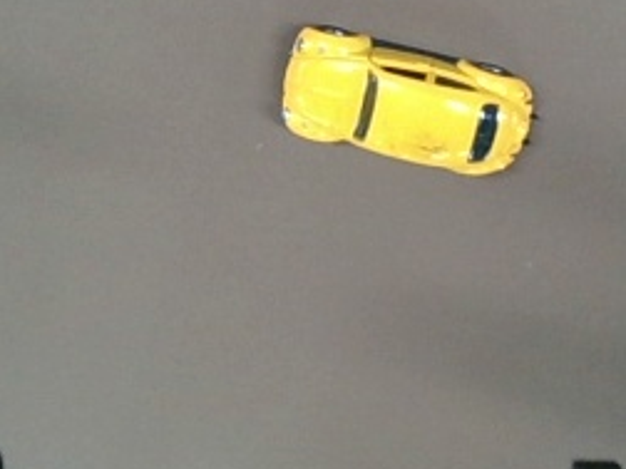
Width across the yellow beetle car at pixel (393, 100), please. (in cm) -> Close to 4.7 cm.
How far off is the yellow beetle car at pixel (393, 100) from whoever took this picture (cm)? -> Close to 39.1 cm.
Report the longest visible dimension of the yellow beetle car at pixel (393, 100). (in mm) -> Somewhere around 104 mm.
